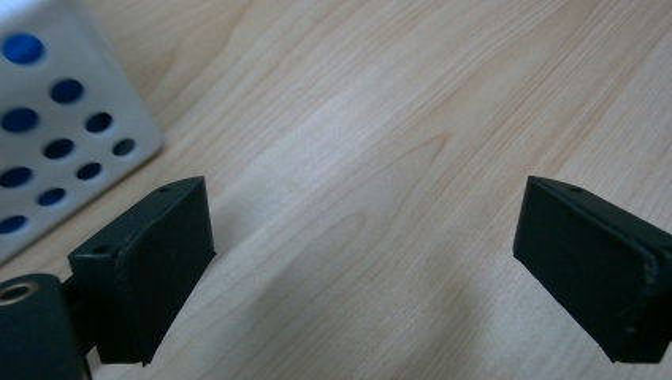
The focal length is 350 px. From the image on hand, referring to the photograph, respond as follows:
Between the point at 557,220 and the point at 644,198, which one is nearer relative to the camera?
the point at 557,220

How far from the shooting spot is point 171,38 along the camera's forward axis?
0.583 feet

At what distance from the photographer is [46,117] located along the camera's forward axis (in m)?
0.10

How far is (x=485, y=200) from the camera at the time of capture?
129 millimetres

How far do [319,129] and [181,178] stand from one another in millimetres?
60

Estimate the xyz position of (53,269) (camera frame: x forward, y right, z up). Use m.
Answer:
(0.122, -0.101, -0.029)

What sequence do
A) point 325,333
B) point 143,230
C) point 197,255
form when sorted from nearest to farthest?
point 143,230 < point 197,255 < point 325,333

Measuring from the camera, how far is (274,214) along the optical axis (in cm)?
12.9

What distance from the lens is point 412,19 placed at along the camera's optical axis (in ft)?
0.58

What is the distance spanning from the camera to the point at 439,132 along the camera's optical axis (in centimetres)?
14.4

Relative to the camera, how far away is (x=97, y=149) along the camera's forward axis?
0.387ft

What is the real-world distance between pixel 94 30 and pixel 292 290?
97 mm

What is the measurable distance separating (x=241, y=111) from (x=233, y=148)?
0.02 meters

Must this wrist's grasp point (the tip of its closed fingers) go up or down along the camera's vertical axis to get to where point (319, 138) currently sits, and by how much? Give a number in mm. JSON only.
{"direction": "up", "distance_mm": 24}

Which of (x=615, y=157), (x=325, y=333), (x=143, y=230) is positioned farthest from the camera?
(x=615, y=157)

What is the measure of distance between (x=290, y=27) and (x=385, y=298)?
0.14 metres

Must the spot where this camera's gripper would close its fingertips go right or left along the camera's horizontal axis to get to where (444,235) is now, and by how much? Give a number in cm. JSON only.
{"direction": "right", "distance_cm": 2.9}

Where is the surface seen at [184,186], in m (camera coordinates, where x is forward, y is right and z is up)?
(0.087, -0.038, 0.001)

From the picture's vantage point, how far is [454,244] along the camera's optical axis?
122 mm

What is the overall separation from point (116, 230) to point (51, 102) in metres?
0.06

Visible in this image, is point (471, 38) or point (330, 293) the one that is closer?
point (330, 293)

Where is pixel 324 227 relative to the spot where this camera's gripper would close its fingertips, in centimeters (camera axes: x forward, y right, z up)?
(1.5, -1.4, -1.2)

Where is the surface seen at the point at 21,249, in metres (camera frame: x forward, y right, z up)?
(0.124, -0.114, -0.021)

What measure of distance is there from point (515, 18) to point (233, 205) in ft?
0.55

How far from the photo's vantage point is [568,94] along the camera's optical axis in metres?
0.15

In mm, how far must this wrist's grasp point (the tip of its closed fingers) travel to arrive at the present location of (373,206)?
19

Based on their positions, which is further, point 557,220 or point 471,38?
point 471,38
